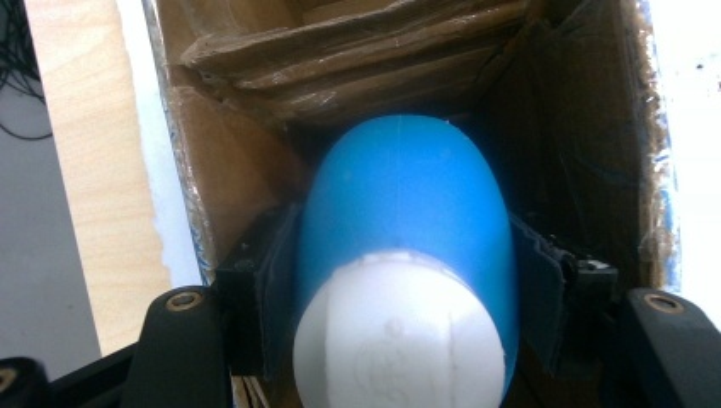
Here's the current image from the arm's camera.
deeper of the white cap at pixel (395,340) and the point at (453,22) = The point at (453,22).
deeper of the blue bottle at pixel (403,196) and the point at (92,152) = The point at (92,152).
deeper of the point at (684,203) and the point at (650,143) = The point at (684,203).
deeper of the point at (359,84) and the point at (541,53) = The point at (359,84).
